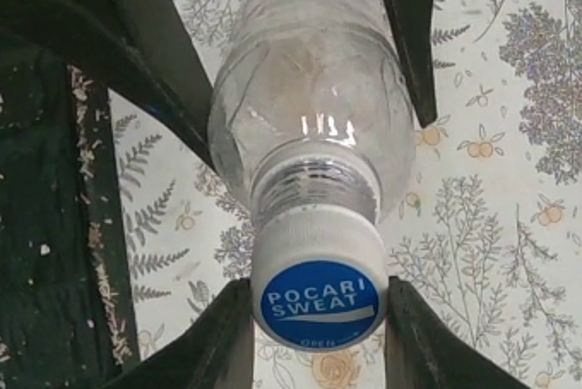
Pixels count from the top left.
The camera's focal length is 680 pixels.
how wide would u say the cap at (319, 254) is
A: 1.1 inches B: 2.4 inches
A
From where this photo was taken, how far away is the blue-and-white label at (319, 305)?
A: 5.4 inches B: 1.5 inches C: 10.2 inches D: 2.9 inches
A
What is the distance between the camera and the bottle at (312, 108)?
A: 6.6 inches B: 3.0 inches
A
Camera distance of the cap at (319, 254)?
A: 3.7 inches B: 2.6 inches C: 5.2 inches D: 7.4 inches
C
